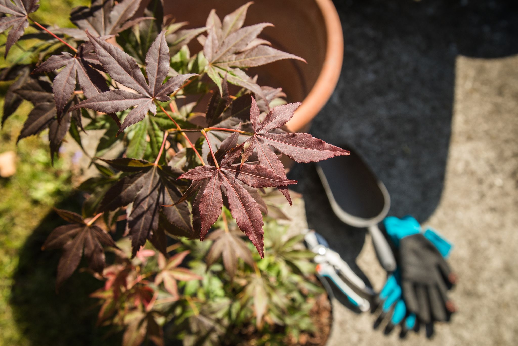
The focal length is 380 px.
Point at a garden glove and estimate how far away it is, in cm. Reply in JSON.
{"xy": [423, 269], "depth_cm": 70.4}
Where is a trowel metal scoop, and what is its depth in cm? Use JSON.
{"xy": [358, 199], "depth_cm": 72.2}
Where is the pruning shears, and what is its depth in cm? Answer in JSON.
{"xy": [338, 271], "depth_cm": 67.5}
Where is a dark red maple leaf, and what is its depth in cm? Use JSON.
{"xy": [232, 190], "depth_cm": 28.9}
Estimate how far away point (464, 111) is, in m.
0.791
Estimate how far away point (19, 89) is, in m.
0.342
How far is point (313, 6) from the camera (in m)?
0.489
